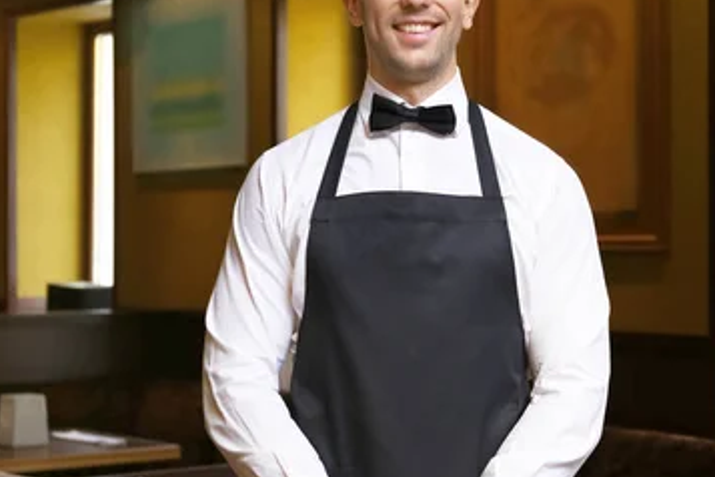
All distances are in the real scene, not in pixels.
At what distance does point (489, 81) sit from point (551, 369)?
4012 millimetres

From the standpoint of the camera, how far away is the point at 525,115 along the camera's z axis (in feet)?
19.1

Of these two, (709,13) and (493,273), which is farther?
(709,13)

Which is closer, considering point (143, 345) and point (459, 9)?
point (459, 9)

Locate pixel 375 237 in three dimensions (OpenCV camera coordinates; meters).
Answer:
(0.02, 0.00, 2.03)

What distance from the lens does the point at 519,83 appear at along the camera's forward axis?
19.2 feet

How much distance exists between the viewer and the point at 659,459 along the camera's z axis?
16.5 feet

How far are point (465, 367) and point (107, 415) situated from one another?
5249 millimetres

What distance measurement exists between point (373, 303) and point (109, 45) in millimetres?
7836

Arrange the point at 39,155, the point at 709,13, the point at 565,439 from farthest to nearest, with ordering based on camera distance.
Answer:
the point at 39,155 → the point at 709,13 → the point at 565,439

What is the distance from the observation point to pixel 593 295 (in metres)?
2.06

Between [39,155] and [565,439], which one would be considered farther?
[39,155]

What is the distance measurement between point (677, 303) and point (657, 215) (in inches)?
11.2

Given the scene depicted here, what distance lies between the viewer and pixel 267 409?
1.99 m

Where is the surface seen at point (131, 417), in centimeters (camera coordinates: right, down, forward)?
(-93, 73, 711)

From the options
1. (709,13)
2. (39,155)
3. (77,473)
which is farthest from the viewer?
(39,155)

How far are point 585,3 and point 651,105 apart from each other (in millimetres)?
457

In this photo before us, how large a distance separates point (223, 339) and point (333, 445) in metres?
0.18

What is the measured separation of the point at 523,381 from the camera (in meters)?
2.06

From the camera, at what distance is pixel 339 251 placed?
2029 mm

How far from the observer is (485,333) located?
202cm

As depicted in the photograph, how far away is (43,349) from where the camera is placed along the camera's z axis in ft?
24.3

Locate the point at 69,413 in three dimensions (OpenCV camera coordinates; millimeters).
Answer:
(-1172, 713, 7075)
